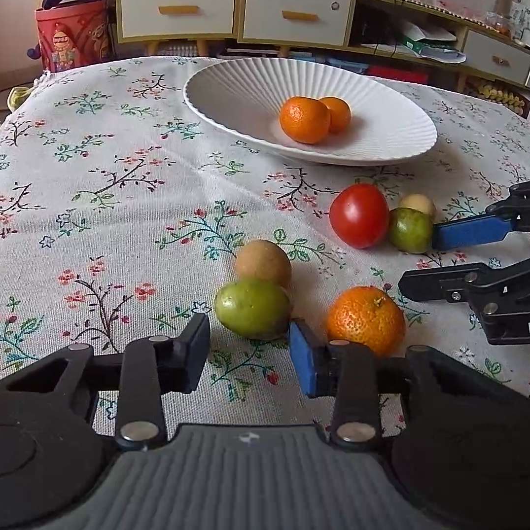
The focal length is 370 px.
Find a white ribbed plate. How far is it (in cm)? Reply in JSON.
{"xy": [239, 95], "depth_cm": 30.7}
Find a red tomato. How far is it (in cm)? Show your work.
Position in the image: (359, 208)
Edges: (343, 191), (377, 241)
Size in pixels = √((377 − 343)² + (241 − 191)²) = 60 px
Real size ≈ 3.5 cm
Depth = focal length × real size ÷ size in pixels = 370 × 3.5 ÷ 60 = 21.6 cm
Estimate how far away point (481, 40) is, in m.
1.13
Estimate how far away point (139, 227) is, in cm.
20.6
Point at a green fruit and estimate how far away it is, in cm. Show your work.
Position in the image: (253, 308)
Edges: (214, 301), (289, 315)
Size in pixels = √((289 − 214)² + (315 − 301)²) = 76 px
Real size ≈ 3.3 cm
Depth = focal length × real size ÷ size in pixels = 370 × 3.3 ÷ 76 = 16.1 cm
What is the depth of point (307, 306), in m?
0.18
